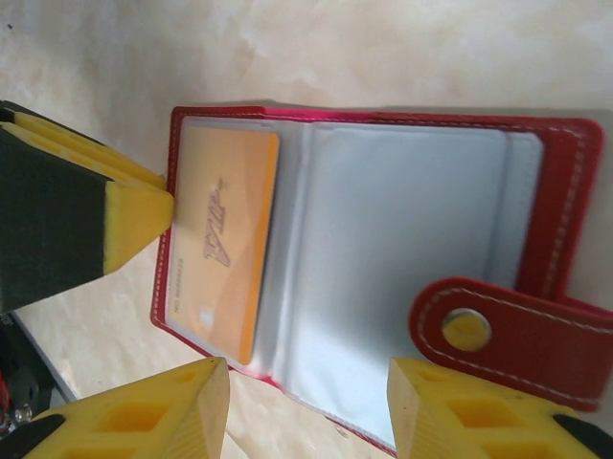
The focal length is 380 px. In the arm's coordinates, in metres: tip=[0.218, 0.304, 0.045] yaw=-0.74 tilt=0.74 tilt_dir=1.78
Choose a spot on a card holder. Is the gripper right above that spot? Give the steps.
Card holder: at (496, 207)
Going straight down, the gripper lands at: (361, 345)
Error right in the picture ≈ 0.037 m
Error up in the picture ≈ 0.041 m
Picture right, in the arm's axes = (cos(yaw), sin(yaw)) = (cos(-0.74), sin(-0.74)) = (0.738, -0.674)
Picture up, in the arm's axes = (-sin(yaw), cos(yaw)) = (0.674, 0.738)
Move = error right · picture right + error up · picture up = 0.037 · (0.738, -0.674) + 0.041 · (0.674, 0.738) = (0.055, 0.005) m
Goal = tip + move = (0.218, 0.304) + (0.055, 0.005) = (0.273, 0.309) m
Distance to move = √(0.055² + 0.005²) = 0.055 m
Lined up (within 0.02 m)? 0.055 ≥ 0.02, so no
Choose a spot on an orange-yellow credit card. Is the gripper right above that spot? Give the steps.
Orange-yellow credit card: at (226, 172)
Going straight down, the gripper lands at: (361, 345)
Error right in the picture ≈ -0.055 m
Error up in the picture ≈ 0.056 m
Picture right, in the arm's axes = (cos(yaw), sin(yaw)) = (cos(-0.74), sin(-0.74)) = (0.738, -0.674)
Picture up, in the arm's axes = (-sin(yaw), cos(yaw)) = (0.674, 0.738)
Move = error right · picture right + error up · picture up = -0.055 · (0.738, -0.674) + 0.056 · (0.674, 0.738) = (-0.003, 0.078) m
Goal = tip + move = (0.218, 0.304) + (-0.003, 0.078) = (0.215, 0.382) m
Distance to move = √((-0.003)² + 0.078²) = 0.078 m
Lined up (within 0.02 m)? 0.078 ≥ 0.02, so no
